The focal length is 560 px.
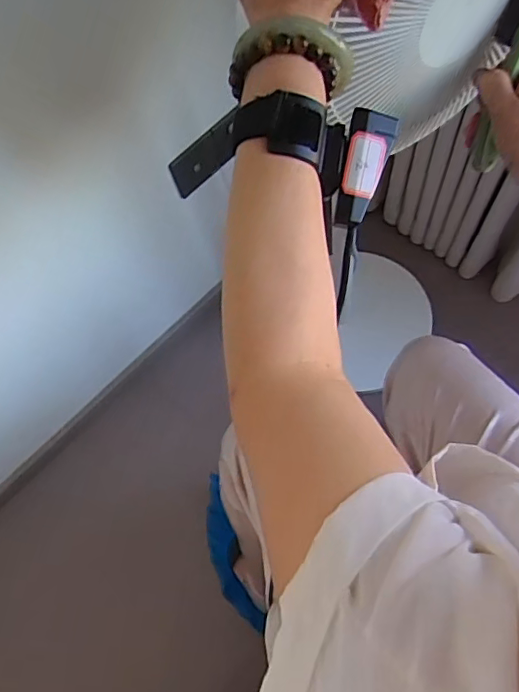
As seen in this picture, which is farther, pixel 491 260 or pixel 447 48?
pixel 491 260

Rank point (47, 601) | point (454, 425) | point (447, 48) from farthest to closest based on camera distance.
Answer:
point (47, 601) > point (454, 425) > point (447, 48)

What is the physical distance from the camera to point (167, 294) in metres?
1.10

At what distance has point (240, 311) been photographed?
28.8cm

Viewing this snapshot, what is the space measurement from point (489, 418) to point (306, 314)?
1.307 ft

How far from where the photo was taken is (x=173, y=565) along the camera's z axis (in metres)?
1.31

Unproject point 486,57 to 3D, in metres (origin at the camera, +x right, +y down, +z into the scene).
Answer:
(0.204, -0.259, 0.494)

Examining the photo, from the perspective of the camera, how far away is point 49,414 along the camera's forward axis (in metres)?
1.13

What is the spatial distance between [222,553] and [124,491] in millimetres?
350

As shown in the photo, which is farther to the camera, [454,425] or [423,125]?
[454,425]

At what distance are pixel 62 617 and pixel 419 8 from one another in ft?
4.44

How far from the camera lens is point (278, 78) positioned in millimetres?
324

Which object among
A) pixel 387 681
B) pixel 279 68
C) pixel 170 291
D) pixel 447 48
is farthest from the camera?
pixel 170 291

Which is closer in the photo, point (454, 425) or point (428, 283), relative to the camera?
point (454, 425)

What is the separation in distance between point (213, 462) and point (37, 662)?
1.938ft

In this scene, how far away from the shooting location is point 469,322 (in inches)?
46.94

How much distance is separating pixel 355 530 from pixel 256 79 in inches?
10.27

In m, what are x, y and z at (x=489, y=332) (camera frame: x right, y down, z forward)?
(0.493, -0.029, 1.184)

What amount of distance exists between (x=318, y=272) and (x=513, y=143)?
269mm

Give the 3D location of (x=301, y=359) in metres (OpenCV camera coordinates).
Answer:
(0.022, 0.007, 0.293)

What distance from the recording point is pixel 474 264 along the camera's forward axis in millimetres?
1196

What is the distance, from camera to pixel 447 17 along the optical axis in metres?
0.42

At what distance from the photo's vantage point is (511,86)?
0.47 m
